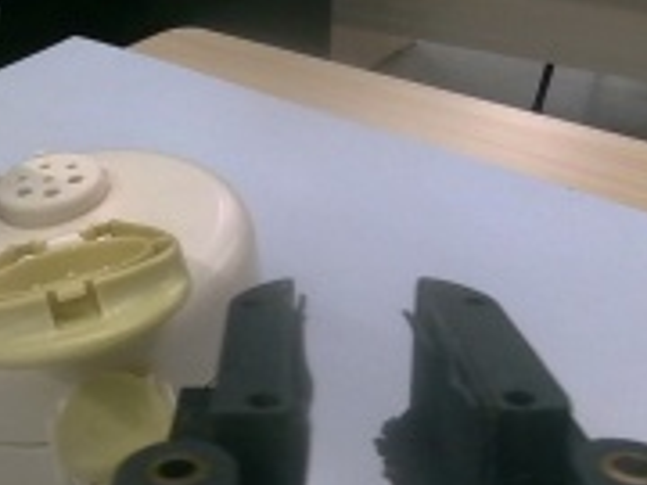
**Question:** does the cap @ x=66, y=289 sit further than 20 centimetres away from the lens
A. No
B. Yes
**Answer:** A

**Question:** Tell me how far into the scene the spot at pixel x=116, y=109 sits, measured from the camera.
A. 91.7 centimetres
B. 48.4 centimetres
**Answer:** B

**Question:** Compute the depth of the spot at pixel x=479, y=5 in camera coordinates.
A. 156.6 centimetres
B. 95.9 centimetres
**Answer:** A

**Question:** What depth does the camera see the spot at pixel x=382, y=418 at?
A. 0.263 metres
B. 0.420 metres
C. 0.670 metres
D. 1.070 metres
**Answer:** A

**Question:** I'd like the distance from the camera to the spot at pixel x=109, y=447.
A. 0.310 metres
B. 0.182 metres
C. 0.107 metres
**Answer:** C

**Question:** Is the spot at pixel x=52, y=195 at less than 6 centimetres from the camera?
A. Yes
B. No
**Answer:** B

